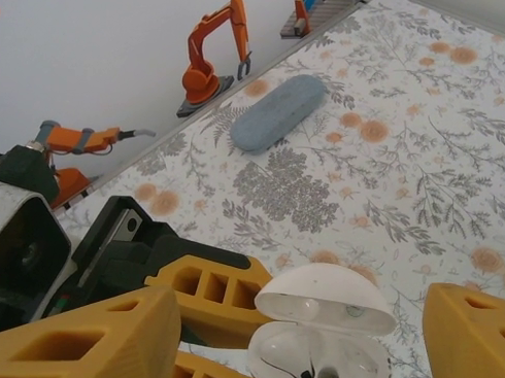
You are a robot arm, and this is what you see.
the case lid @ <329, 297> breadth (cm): 2.2
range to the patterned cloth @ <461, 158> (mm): 516
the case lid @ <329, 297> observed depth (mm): 131
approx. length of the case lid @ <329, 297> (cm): 4.1
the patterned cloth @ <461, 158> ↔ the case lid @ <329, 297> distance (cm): 43.5
